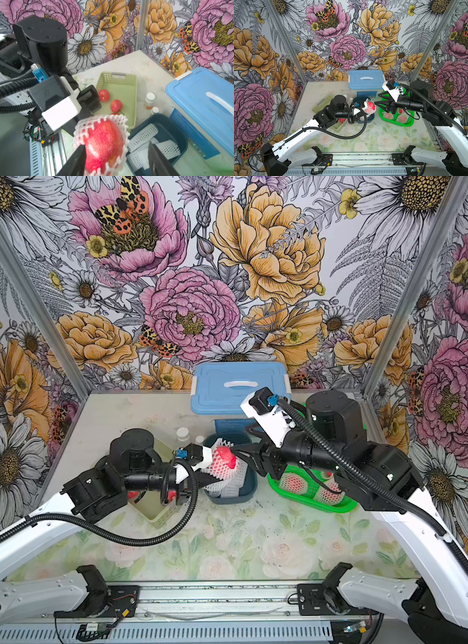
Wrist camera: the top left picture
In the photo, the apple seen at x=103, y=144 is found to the left of the gripper.
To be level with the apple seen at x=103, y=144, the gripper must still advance 27 mm.
